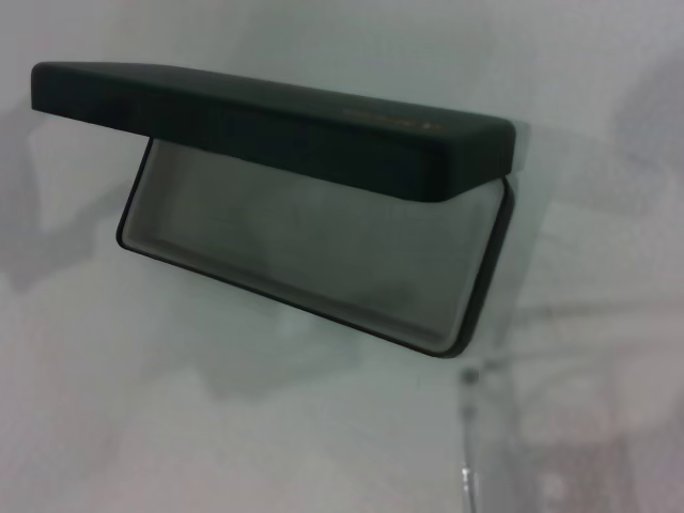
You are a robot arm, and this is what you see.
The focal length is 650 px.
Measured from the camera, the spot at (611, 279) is 207mm away.
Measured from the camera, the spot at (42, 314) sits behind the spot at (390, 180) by 149mm.
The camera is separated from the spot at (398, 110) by 213mm.
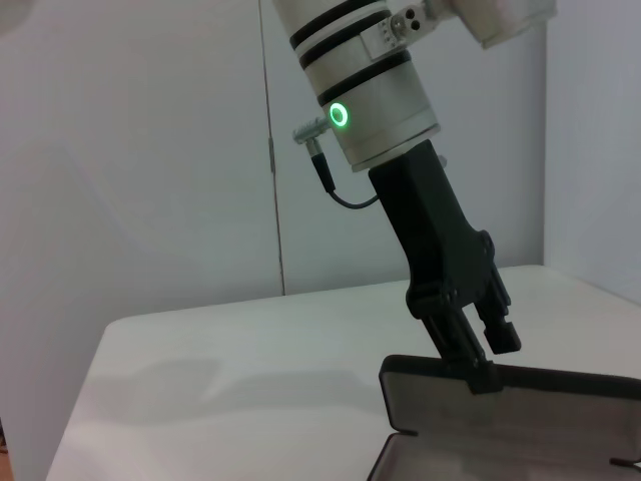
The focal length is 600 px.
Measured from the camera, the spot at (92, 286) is 777mm away.
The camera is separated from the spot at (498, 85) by 788mm.
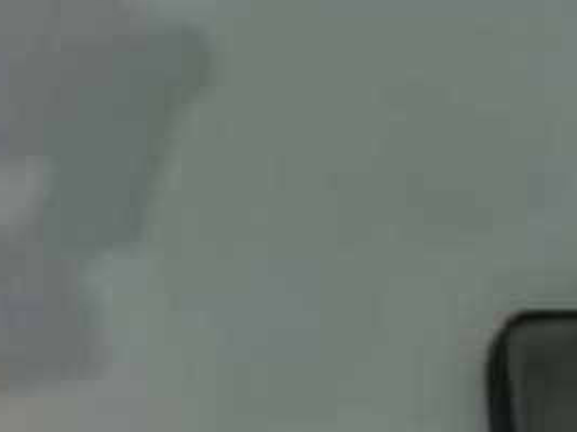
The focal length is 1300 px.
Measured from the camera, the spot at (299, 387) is 270mm away.
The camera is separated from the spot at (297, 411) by 268mm.
